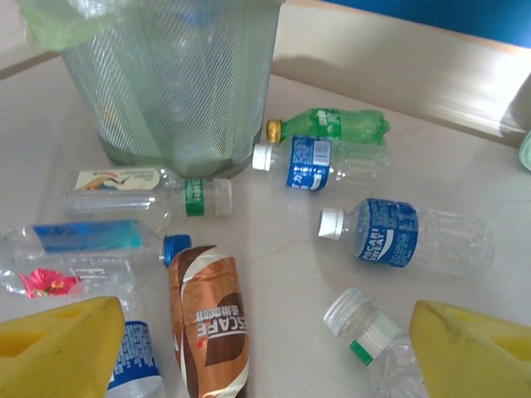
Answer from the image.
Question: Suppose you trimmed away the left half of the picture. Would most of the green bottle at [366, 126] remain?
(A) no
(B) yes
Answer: (B)

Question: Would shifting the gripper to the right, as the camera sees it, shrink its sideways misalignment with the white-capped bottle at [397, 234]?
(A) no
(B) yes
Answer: (B)

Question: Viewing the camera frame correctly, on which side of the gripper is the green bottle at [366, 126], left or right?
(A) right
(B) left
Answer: (A)

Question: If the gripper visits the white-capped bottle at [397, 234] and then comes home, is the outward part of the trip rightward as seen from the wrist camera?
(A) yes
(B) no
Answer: (A)

